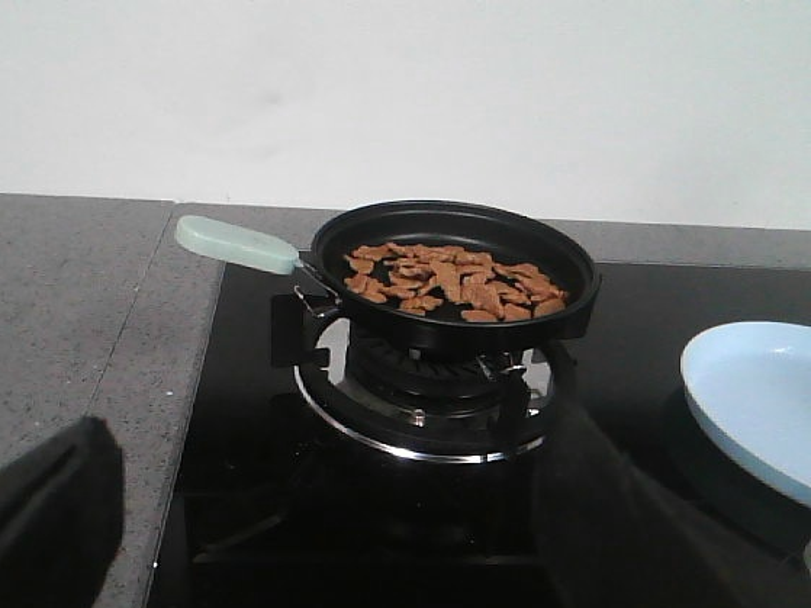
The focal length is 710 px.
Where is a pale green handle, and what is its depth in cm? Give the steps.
Pixel: (219, 240)
Edge pixels: (177, 229), (299, 262)
Apparent size = √((299 - 177)² + (262 - 229)²) = 126 px
Real size ≈ 6.4 cm
Depth = focal length · real size / apparent size = 710 · 6.4 / 126 = 36.1 cm
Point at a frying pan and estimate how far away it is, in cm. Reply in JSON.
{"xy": [515, 238], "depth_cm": 46.8}
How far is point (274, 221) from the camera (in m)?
0.659
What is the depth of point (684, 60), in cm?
63.0
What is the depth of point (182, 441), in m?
0.397
